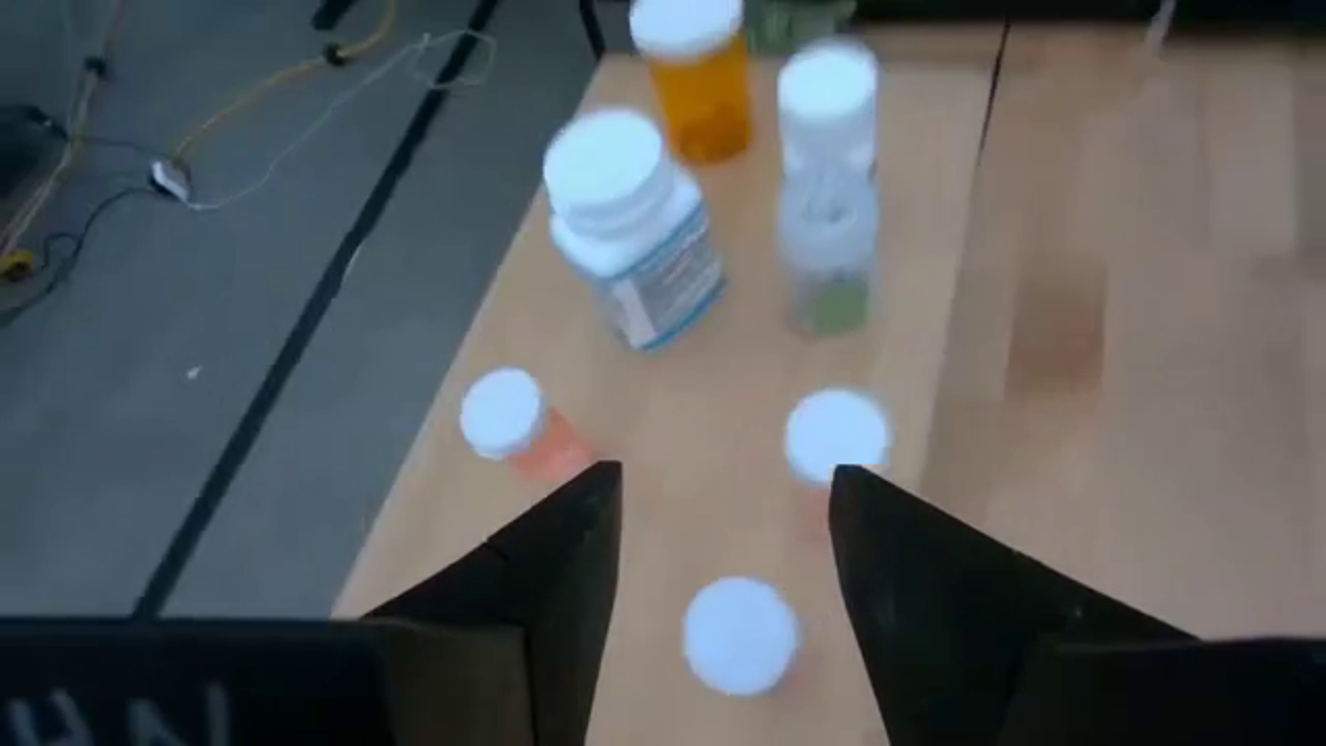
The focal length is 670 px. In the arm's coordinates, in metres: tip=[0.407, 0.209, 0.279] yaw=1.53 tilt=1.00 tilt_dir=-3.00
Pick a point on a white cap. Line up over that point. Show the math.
White cap: at (738, 624)
Spot straight below the gripper: (814, 669)
Offset right in the image ≈ -0.016 m
Offset up in the image ≈ 0.005 m
Image right, in the arm's axes = (cos(yaw), sin(yaw)) = (cos(1.53), sin(1.53)) = (0.041, 0.999)
Image up, in the arm's axes = (-sin(yaw), cos(yaw)) = (-0.999, 0.041)
Move = offset right × image right + offset up × image up = -0.016 × (0.041, 0.999) + 0.005 × (-0.999, 0.041) = (-0.006, -0.016) m
Target = tip + move = (0.407, 0.209) + (-0.006, -0.016) = (0.401, 0.193) m
Length of the move = √((-0.006)² + (-0.016)²) = 0.017 m
Lined up to begin with (within 0.02 m)? 0.017 < 0.02, so yes
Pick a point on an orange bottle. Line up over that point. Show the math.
Orange bottle: at (688, 38)
Spot straight below the gripper: (814, 669)
Offset right in the image ≈ -0.012 m
Offset up in the image ≈ 0.217 m
Image right, in the arm's axes = (cos(yaw), sin(yaw)) = (cos(1.53), sin(1.53)) = (0.041, 0.999)
Image up, in the arm's axes = (-sin(yaw), cos(yaw)) = (-0.999, 0.041)
Move = offset right × image right + offset up × image up = -0.012 × (0.041, 0.999) + 0.217 × (-0.999, 0.041) = (-0.217, -0.003) m
Target = tip + move = (0.407, 0.209) + (-0.217, -0.003) = (0.190, 0.206) m
Length of the move = √((-0.217)² + (-0.003)²) = 0.217 m
Lined up to begin with (within 0.02 m)? 0.217 ≥ 0.02, so no
